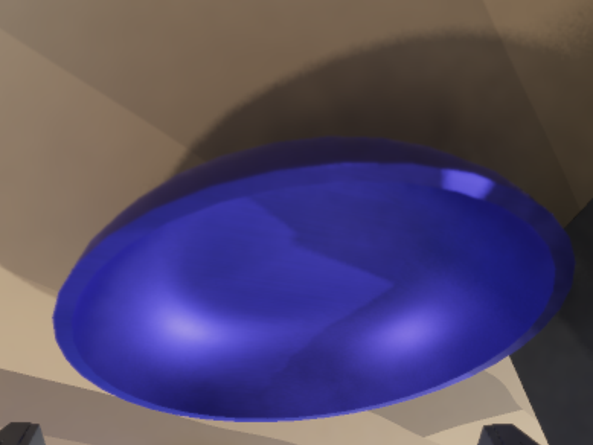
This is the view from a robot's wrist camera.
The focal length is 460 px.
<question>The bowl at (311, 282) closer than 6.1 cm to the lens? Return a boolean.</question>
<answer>False</answer>
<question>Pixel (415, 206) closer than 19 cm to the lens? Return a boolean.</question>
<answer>True</answer>
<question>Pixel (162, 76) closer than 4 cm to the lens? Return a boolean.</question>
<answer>False</answer>
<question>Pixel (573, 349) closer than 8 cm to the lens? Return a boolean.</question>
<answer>False</answer>
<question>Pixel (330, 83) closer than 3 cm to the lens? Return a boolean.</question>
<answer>False</answer>
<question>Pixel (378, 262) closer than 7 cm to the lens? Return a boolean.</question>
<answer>False</answer>
